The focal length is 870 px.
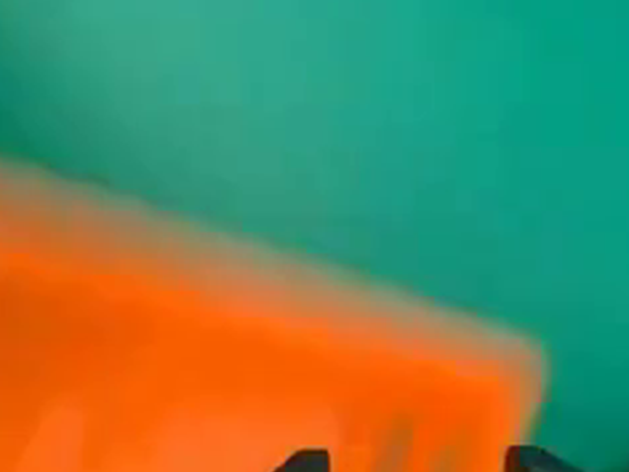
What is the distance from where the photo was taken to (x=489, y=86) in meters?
0.24

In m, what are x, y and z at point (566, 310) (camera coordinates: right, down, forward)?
(0.072, 0.022, 0.244)

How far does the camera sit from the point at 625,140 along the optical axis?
24.3cm

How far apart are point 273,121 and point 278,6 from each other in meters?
0.03

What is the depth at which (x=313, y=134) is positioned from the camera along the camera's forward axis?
23.0 centimetres

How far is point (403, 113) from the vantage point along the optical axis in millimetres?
234

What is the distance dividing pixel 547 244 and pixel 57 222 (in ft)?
0.43

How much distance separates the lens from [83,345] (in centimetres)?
22.4

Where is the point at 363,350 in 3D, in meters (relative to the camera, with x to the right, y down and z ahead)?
(0.014, 0.032, 0.236)

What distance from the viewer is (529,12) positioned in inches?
9.34

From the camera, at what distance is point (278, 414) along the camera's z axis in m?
0.23

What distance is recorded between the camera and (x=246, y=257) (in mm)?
230

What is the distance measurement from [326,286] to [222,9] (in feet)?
0.25

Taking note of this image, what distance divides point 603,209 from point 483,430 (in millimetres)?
71

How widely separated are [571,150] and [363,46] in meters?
0.07

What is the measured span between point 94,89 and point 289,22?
5.2cm

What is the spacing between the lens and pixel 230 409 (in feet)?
0.76

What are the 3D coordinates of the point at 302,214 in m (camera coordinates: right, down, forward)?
(-0.003, -0.005, 0.231)
